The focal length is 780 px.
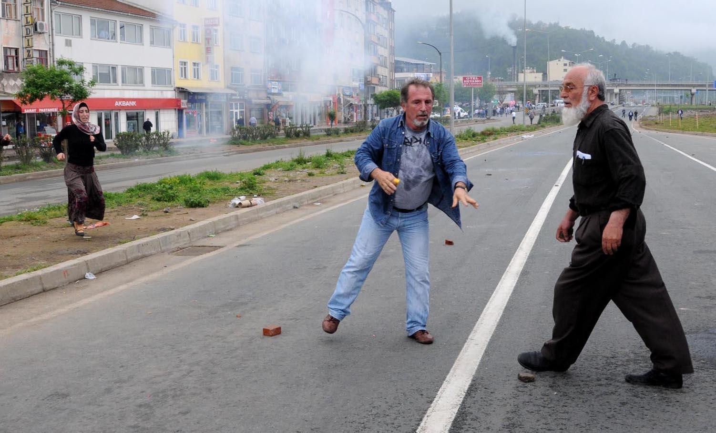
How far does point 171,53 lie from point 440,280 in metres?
45.8

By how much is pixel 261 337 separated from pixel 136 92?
4390cm

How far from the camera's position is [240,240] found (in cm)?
988

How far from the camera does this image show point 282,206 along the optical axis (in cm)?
1291

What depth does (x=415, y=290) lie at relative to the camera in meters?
5.20

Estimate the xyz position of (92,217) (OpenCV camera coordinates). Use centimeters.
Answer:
(-341, 1, 1005)

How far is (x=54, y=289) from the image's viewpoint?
7.21 meters

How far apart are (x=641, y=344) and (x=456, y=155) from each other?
5.57 feet

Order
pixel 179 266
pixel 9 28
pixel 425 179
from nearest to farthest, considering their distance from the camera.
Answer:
pixel 425 179, pixel 179 266, pixel 9 28

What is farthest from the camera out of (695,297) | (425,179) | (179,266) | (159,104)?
(159,104)

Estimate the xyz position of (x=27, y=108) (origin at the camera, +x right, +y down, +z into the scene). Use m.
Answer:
(-16.02, -5.23, 37.94)

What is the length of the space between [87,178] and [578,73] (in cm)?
736

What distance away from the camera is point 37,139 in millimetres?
26750

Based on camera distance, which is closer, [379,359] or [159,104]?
[379,359]

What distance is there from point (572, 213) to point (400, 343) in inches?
57.0

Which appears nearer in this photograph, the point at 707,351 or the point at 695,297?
the point at 707,351

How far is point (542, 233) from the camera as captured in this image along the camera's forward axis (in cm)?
966

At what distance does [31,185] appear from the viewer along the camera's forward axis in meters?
20.8

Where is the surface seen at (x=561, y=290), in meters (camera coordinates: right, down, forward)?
(1.11, 0.41, 4.29)

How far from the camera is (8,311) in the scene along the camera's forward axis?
21.0 ft

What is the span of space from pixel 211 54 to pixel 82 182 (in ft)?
134

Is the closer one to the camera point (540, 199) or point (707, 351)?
point (707, 351)

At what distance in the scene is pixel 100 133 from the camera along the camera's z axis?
34.4 feet
